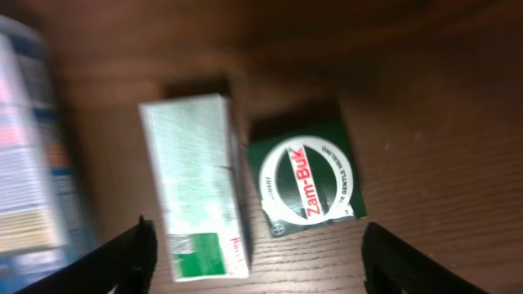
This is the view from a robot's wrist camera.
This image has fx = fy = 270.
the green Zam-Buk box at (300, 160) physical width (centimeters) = 5.8
